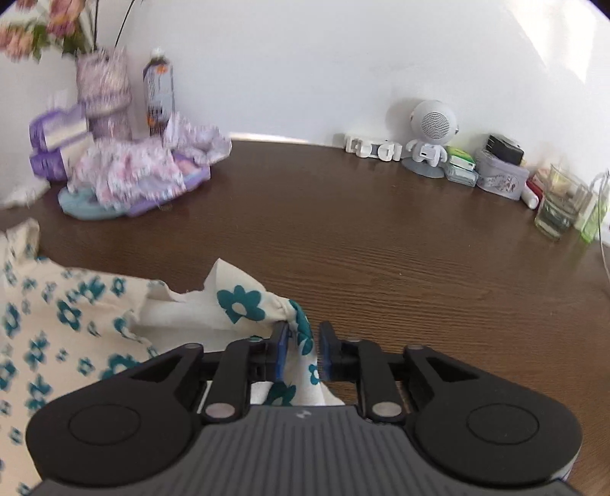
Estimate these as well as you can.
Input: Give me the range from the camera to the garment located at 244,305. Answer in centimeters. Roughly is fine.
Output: 15cm or so.
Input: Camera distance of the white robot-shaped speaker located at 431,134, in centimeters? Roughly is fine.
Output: The white robot-shaped speaker located at 431,134 sits about 42cm away.
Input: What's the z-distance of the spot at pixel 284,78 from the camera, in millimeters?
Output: Looks like 456mm.
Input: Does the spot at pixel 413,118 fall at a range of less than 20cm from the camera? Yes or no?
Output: No
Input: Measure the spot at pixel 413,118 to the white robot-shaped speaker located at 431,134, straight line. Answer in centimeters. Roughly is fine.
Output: Close to 4cm.
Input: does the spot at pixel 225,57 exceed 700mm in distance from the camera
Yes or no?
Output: No
